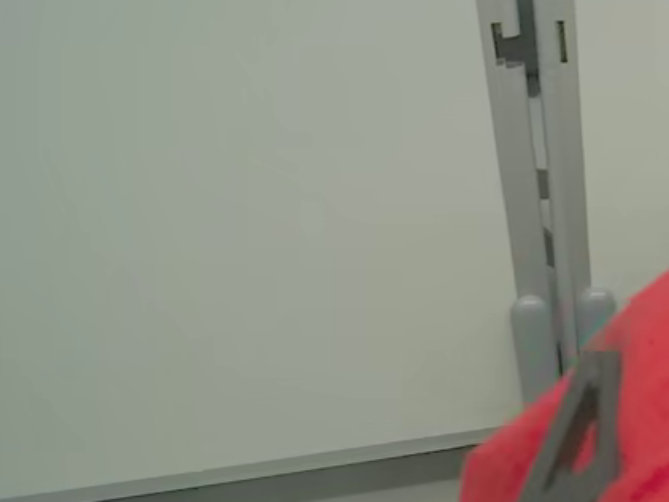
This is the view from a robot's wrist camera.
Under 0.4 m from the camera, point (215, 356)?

No

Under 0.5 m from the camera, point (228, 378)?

No

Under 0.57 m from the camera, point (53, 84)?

No

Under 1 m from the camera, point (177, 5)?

Yes

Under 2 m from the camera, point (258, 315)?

Yes

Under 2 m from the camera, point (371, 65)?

Yes

